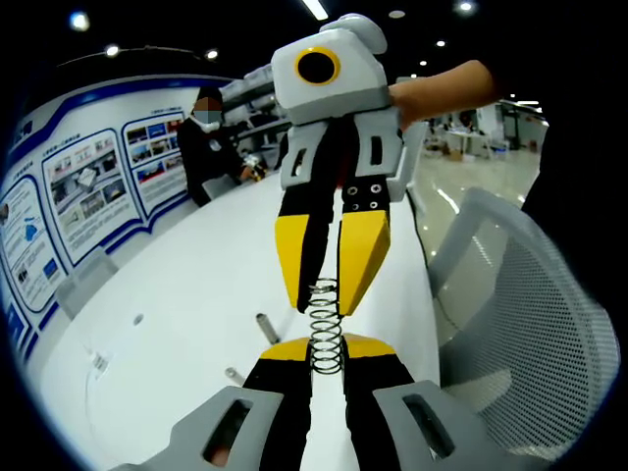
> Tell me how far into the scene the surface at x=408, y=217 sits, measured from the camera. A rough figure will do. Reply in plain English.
Close to 510 mm.
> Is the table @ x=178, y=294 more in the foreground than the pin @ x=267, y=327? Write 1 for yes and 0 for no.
0
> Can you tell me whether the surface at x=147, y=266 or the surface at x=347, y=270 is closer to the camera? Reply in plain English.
That would be the surface at x=347, y=270.
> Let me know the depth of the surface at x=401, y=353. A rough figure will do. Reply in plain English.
Roughly 214 mm.
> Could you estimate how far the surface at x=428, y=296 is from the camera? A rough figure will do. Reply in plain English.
It's 279 mm away.
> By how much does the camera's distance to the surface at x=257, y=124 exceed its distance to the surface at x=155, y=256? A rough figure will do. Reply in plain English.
1396 mm more distance.
